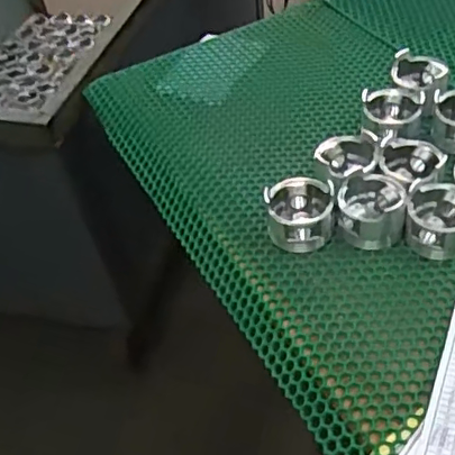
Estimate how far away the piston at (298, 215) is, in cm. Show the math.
Edge pixels: (299, 176), (299, 253)
Physical span ≈ 7.5 cm
Apparent span = 253 - 176 = 77 px
Focal length ≈ 630 px
Distance = focal length * physical span / apparent span = 630 * 7.5 / 77 = 61.4 cm
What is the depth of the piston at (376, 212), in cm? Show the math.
Edge pixels: (372, 173), (372, 251)
Physical span ≈ 7.5 cm
Apparent span = 251 - 173 = 78 px
Distance = focal length * physical span / apparent span = 630 * 7.5 / 78 = 60.6 cm
